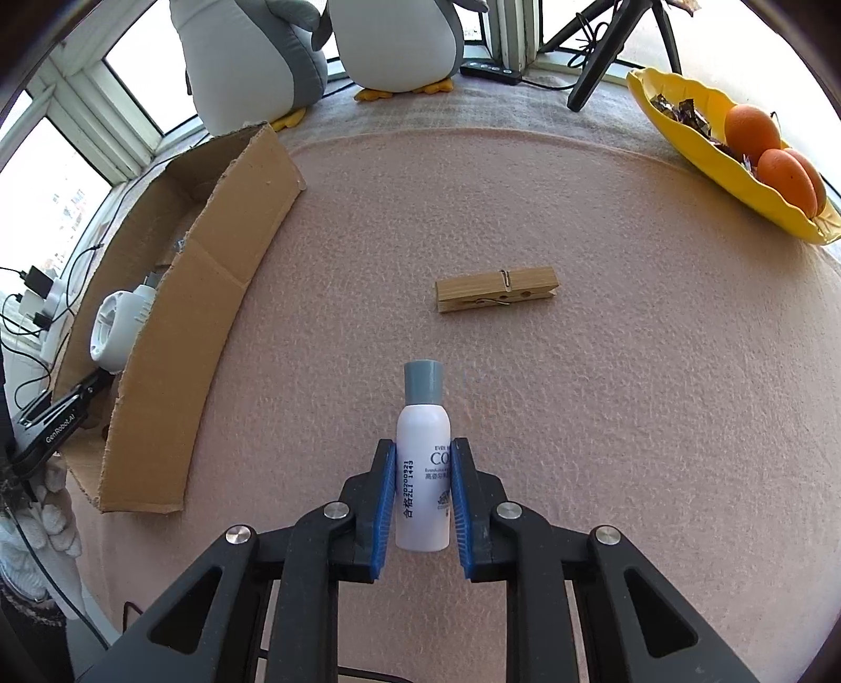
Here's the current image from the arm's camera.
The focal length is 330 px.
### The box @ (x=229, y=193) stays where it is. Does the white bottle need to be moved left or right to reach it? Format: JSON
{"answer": "left"}

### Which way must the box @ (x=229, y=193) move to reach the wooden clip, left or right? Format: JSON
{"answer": "right"}

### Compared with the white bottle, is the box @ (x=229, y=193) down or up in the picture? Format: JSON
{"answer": "up"}

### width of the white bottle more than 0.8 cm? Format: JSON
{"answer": true}

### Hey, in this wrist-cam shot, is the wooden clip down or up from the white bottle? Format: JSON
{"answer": "up"}

